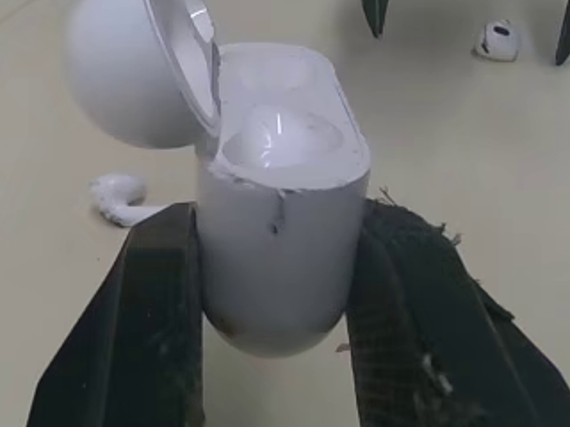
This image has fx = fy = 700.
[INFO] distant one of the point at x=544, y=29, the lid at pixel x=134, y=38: The point at x=544, y=29
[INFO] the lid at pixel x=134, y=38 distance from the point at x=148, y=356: 3 cm
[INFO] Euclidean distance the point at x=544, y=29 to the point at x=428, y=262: 26 cm
